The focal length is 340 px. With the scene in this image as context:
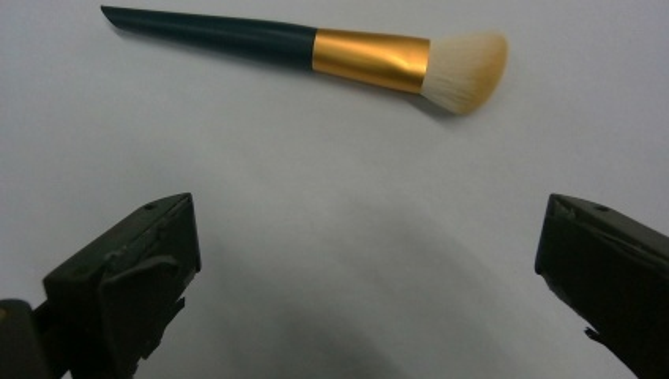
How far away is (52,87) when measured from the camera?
0.514 feet

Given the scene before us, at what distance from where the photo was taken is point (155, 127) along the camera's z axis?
15.3 centimetres

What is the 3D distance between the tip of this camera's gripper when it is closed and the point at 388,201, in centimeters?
3.6

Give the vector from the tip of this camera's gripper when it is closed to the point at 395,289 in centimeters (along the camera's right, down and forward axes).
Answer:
(1.6, 3.5, 2.8)

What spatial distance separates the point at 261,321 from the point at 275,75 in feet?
0.349

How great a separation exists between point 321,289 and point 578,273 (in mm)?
91

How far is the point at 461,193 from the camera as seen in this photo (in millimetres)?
144

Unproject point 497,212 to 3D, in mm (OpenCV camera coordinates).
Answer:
(68, 10, 143)

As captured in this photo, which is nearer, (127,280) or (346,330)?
(127,280)

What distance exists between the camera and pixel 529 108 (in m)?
0.149

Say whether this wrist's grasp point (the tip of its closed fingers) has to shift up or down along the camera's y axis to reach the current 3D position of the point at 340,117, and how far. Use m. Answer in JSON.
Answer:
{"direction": "up", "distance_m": 0.038}

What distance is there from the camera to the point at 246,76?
0.507ft

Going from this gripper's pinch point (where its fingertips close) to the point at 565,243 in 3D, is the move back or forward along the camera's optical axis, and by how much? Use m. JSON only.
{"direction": "back", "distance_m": 0.034}

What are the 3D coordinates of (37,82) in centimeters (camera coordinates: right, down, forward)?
(-13.7, -4.9, 15.7)

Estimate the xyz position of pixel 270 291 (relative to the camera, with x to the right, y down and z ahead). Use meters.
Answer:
(-0.026, 0.042, 0.141)

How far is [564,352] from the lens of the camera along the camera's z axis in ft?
0.441

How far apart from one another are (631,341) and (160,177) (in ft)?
0.527

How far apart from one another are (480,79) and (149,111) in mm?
142

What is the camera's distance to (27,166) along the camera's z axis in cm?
15.2

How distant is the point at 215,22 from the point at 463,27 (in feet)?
0.361

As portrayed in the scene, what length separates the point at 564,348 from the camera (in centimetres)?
13.5

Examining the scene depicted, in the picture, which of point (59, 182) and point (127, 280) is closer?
point (127, 280)

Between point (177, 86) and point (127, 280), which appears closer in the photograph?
point (127, 280)

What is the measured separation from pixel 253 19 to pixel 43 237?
131 millimetres

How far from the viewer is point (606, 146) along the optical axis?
5.72 inches
